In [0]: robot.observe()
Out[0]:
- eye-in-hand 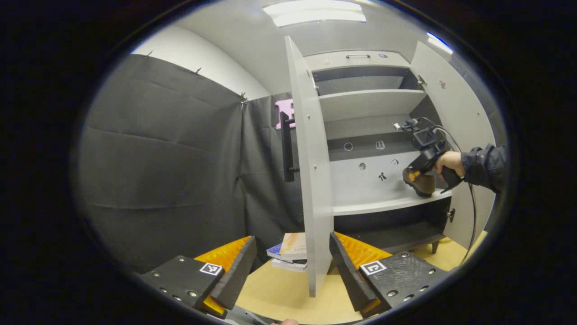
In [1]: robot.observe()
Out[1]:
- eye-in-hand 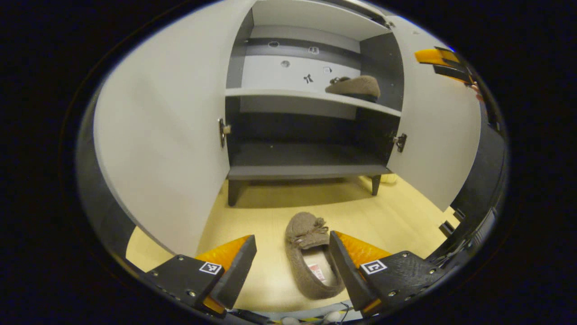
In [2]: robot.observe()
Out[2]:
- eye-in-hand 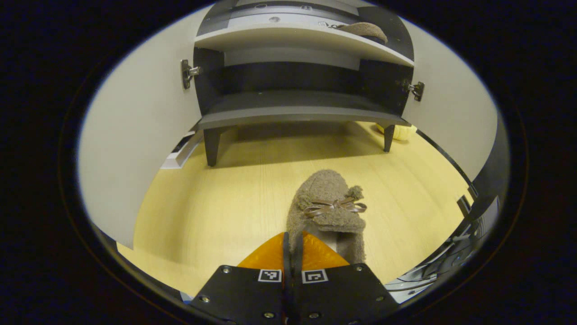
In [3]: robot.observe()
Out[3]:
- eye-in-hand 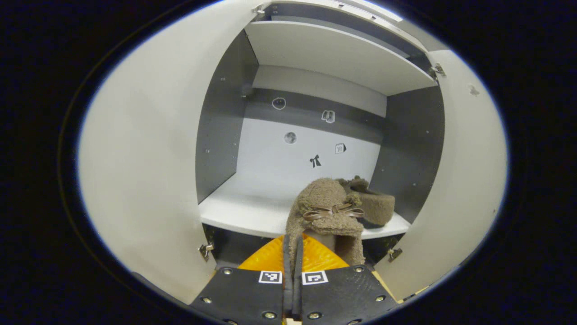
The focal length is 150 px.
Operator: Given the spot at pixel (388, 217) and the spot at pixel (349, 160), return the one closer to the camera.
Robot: spot at pixel (388, 217)
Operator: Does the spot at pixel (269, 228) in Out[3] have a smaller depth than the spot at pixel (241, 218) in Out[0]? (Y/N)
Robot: Y.
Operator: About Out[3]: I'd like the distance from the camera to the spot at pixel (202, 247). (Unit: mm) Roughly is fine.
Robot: 200
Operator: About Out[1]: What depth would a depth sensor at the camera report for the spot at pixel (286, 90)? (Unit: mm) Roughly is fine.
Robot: 232
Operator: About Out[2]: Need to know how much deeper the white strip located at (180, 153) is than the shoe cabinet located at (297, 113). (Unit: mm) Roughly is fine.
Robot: 77
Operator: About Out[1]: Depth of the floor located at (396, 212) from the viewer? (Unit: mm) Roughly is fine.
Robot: 354
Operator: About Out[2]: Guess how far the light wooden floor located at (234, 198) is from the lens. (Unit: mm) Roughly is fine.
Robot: 235
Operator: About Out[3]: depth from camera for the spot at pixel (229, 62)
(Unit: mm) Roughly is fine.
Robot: 204
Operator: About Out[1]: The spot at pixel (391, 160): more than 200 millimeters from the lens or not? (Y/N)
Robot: Y.
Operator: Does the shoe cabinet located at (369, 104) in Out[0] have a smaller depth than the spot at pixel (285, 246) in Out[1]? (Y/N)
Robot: N.
